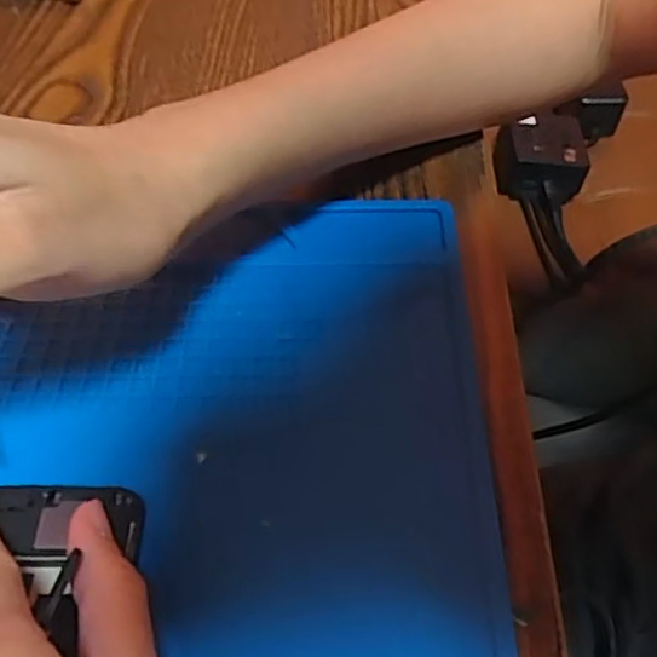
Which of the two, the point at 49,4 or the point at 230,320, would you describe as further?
the point at 49,4

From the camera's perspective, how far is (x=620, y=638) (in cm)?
41.4

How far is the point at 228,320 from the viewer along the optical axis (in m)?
0.266

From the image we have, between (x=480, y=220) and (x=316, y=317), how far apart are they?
8.5 centimetres

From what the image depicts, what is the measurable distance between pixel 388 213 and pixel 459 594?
0.152 metres

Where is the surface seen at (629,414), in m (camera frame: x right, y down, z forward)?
(0.233, 0.066, 0.587)

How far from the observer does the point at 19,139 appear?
184 millimetres

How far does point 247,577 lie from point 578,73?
0.826 ft

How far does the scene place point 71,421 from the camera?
0.782 feet

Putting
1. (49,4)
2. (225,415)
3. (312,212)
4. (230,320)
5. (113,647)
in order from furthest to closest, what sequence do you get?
(49,4)
(312,212)
(230,320)
(225,415)
(113,647)

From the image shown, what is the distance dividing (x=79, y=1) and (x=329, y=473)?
0.319 metres

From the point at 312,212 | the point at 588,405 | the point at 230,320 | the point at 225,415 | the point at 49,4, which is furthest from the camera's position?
the point at 588,405

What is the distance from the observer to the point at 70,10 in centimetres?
40.5

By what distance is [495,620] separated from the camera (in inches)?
7.87

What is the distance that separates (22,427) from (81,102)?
0.594 ft

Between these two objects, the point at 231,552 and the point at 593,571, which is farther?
the point at 593,571

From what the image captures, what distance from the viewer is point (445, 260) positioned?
280 millimetres

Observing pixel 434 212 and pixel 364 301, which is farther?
pixel 434 212

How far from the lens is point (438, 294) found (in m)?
0.272

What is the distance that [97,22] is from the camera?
1.308 feet

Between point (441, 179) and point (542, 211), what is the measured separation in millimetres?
464

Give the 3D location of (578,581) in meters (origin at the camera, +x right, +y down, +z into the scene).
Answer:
(0.143, 0.145, 0.434)

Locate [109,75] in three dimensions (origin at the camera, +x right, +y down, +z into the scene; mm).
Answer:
(-107, -123, 366)
